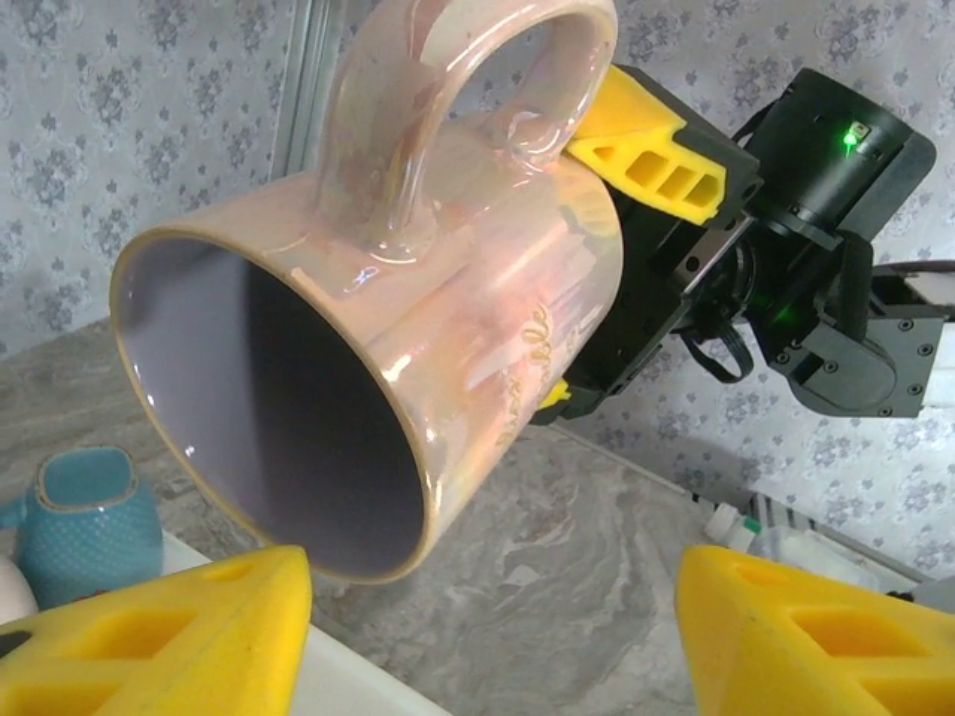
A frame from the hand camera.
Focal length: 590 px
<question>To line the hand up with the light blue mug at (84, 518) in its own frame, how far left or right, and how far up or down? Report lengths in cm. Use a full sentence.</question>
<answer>To line the gripper up with the light blue mug at (84, 518) in its own frame, it should move 22.7 centimeters left and 14.8 centimeters down.</answer>
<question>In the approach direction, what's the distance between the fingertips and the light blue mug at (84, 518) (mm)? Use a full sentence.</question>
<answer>The forward distance from the fingertips along the gripper's axis to the light blue mug at (84, 518) is 182 millimeters.</answer>
